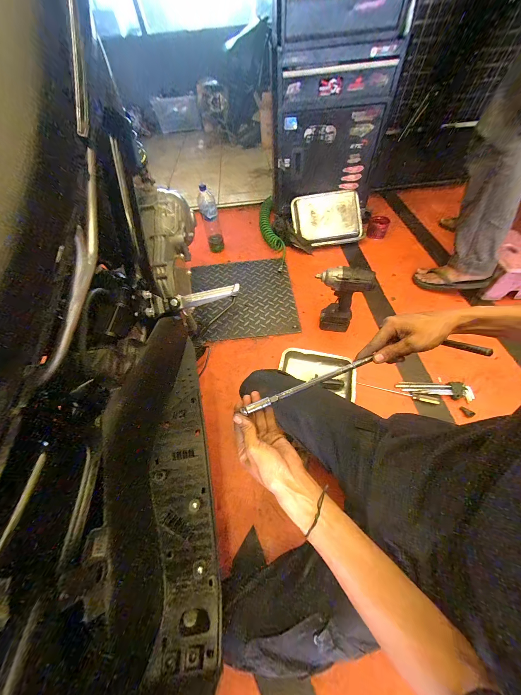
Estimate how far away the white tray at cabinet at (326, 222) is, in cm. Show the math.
Edge pixels: (291, 218), (362, 218)
Physical size ≈ 35.7 cm
Size in the image = 362 - 291 = 71 px
Focal length ≈ 240 px
Depth = focal length * physical size / size in the image = 240 * 35.7 / 71 = 120.7 cm
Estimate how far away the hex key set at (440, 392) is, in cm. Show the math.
Edge pixels: (395, 386), (473, 393)
Physical size ≈ 26.0 cm
Size in the image = sqrt((473 - 395)^2 + (393 - 386)^2) = 78 px
Depth = focal length * physical size / size in the image = 240 * 26.0 / 78 = 80.0 cm
